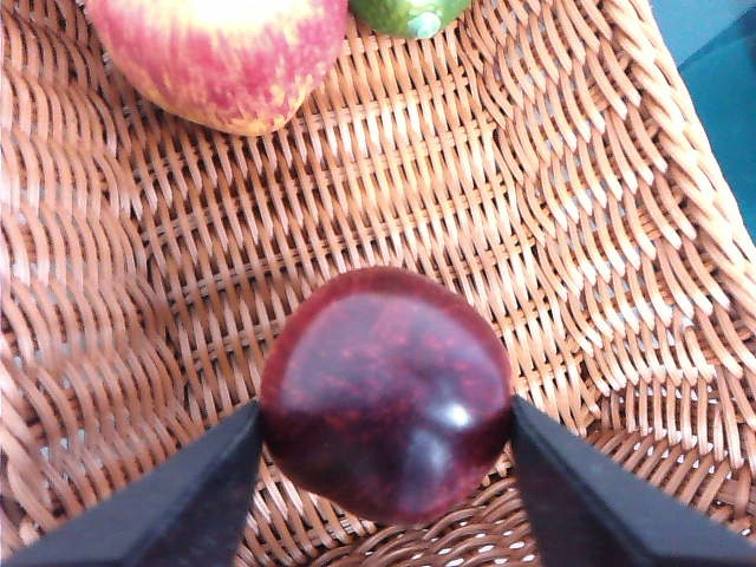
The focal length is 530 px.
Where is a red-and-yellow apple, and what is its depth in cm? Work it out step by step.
Position in the image: (219, 53)
Opposite edges: (118, 67), (330, 67)
Size in the image = 330 − 118 = 212 px
Physical size ≈ 5.7 cm
Distance from the camera = focal length × physical size ÷ size in the image = 530 × 5.7 ÷ 212 = 14.2 cm
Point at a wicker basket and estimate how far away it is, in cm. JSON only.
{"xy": [356, 190], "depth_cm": 19.0}
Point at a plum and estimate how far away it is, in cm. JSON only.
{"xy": [384, 396], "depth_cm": 11.4}
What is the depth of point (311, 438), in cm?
11.6
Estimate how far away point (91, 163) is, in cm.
16.9
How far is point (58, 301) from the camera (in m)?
0.14
